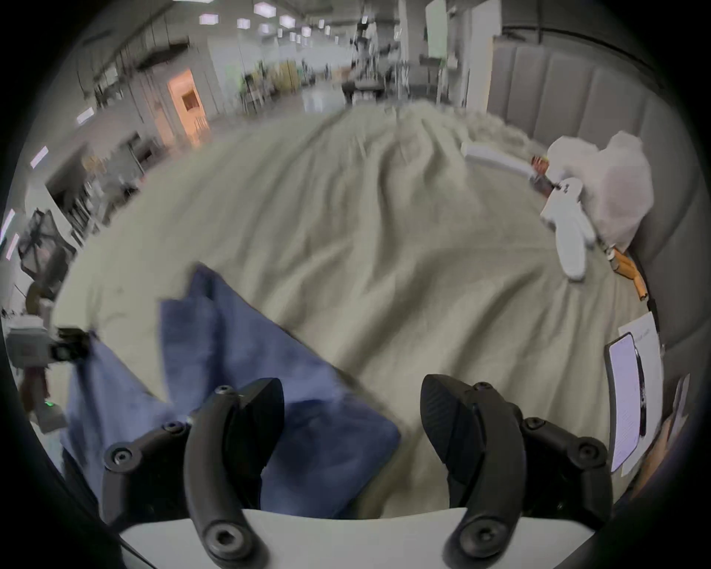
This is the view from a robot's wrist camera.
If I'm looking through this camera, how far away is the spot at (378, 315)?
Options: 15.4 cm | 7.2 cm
15.4 cm
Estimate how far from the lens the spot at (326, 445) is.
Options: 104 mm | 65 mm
104 mm
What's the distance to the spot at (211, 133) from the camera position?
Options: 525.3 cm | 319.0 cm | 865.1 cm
319.0 cm
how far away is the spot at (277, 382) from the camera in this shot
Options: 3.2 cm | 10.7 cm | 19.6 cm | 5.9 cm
10.7 cm
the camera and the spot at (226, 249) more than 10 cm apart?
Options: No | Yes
Yes
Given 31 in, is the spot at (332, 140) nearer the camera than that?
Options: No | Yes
Yes
